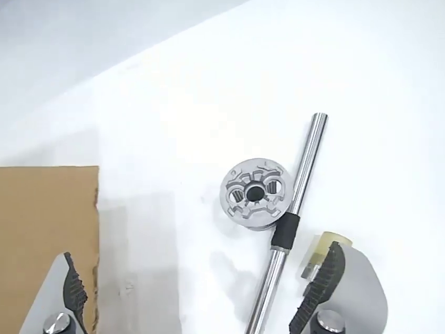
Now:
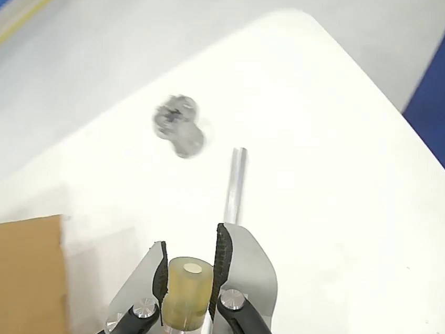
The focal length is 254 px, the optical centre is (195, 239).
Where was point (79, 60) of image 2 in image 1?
out of view
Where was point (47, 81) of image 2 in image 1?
[76, 9]
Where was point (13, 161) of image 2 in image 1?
[33, 94]
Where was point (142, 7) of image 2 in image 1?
out of view
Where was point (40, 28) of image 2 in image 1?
out of view
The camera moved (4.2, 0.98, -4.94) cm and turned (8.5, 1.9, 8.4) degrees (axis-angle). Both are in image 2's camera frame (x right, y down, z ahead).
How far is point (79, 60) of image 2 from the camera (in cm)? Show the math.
Same point in image 1: out of view, so can't triangulate
Estimated depth ≈ 153.8 cm
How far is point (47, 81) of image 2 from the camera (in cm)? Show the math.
Same point in image 1: (76, 9)
Lens distortion: too large to triangulate
Estimated depth ≈ 159.8 cm
